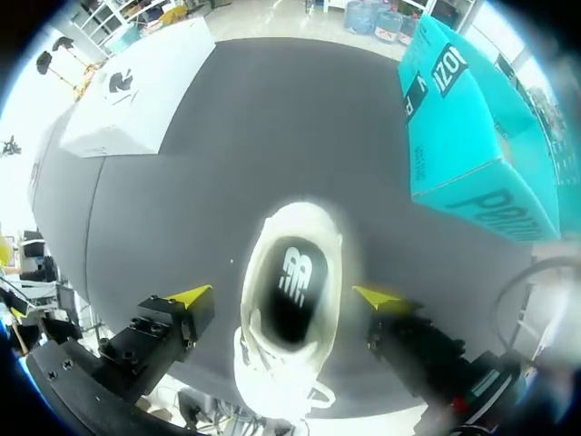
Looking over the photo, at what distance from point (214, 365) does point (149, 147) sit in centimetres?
35.5

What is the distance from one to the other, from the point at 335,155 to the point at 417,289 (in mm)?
215

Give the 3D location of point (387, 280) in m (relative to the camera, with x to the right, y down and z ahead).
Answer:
(0.131, 0.077, 0.211)

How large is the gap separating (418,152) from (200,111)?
13.02 inches

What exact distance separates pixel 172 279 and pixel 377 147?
341 mm

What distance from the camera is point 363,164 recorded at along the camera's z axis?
0.23m

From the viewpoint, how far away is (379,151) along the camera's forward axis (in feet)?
0.74

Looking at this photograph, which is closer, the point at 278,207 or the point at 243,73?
the point at 278,207

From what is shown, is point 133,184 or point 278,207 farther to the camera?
point 133,184

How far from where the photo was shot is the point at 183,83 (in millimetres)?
245

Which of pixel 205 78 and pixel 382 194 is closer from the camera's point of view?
pixel 382 194

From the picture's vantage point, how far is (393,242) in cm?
21.5

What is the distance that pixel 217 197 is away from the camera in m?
0.24

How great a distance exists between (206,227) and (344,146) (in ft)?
0.69

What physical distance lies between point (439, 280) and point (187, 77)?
540 millimetres

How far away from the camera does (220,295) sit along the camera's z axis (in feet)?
0.74

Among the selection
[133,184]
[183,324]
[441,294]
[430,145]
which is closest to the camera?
[183,324]

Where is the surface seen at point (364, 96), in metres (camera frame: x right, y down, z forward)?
(0.125, -0.193, 0.235)

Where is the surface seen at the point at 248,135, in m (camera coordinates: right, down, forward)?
(-0.050, -0.115, 0.242)

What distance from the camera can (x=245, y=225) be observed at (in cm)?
23.1

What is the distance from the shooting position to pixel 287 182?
0.23 metres

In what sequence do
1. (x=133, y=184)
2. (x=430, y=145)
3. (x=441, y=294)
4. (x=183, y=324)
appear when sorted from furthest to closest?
1. (x=133, y=184)
2. (x=441, y=294)
3. (x=430, y=145)
4. (x=183, y=324)

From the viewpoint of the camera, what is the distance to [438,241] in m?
0.21
